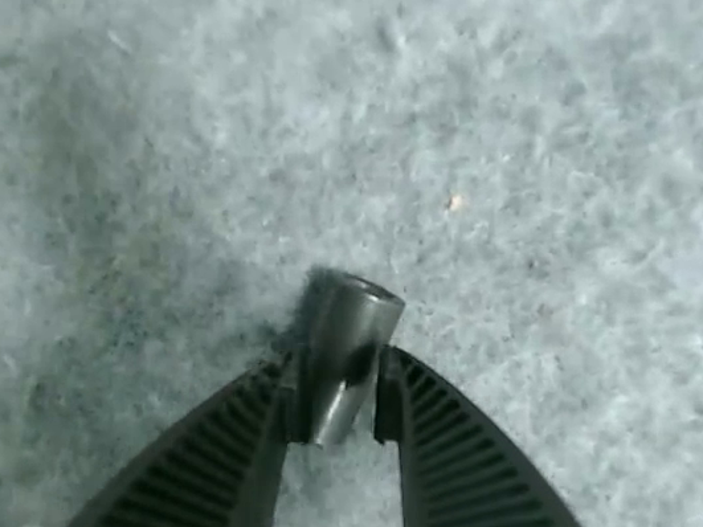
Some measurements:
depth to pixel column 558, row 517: 82 mm
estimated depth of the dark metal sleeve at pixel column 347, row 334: 121 mm
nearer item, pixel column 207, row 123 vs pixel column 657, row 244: pixel column 657, row 244
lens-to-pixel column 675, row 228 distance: 120 mm
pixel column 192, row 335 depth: 144 mm
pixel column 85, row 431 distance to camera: 150 mm
